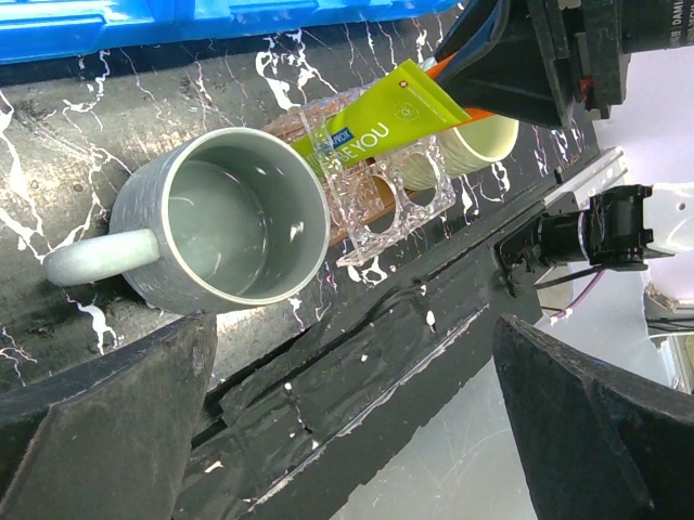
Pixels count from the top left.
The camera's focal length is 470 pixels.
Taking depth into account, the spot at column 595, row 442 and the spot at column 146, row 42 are 12.6 in apart.
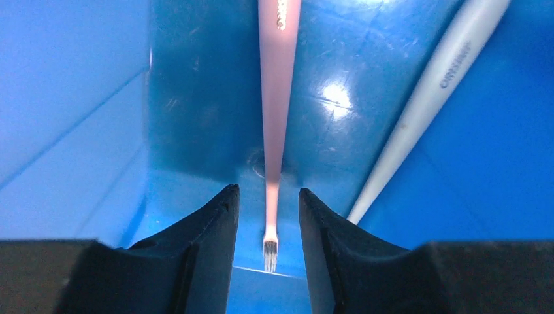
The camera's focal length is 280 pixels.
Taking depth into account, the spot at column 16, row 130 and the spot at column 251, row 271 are 6.6 in apart.
